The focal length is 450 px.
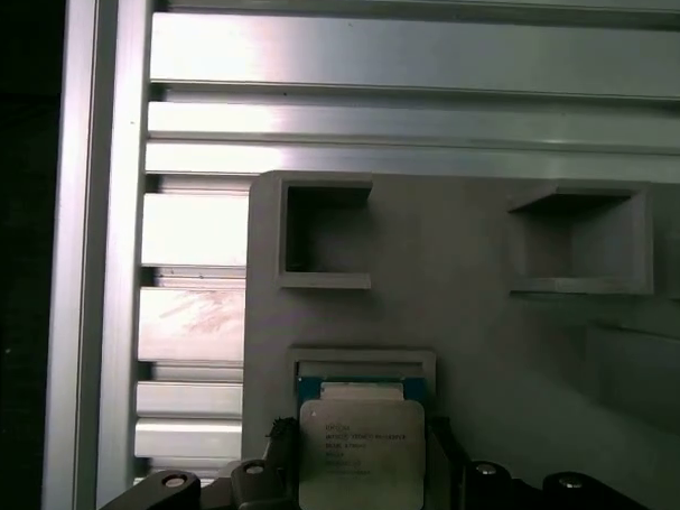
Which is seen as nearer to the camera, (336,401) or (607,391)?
(336,401)

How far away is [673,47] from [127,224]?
251mm

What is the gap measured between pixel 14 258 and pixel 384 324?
113.0cm

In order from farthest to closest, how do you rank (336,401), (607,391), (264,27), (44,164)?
(44,164) > (264,27) > (607,391) > (336,401)

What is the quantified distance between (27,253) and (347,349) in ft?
3.63

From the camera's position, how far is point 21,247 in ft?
3.31

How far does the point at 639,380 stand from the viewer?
0.16 m

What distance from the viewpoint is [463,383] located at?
182 millimetres

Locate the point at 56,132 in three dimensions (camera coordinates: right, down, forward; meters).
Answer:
(-0.662, -0.285, 1.021)

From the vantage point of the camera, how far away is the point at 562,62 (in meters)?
0.20

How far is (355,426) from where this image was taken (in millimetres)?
150

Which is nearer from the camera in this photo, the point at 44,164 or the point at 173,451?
the point at 173,451

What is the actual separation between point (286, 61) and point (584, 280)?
14.7cm

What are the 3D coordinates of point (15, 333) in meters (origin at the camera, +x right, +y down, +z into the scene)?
(-0.749, 0.181, 1.000)

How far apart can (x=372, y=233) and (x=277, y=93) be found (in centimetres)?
7.5

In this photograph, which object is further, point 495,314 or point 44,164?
point 44,164

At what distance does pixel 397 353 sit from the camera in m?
0.17

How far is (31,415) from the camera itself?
3.257 ft

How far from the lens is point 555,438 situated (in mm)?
182

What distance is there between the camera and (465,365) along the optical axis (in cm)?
18.2

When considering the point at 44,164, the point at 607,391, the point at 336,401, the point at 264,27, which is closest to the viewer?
the point at 336,401

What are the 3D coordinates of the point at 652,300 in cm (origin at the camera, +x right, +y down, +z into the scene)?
(13.2, 1.9, 18.6)

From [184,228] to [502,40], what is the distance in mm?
161
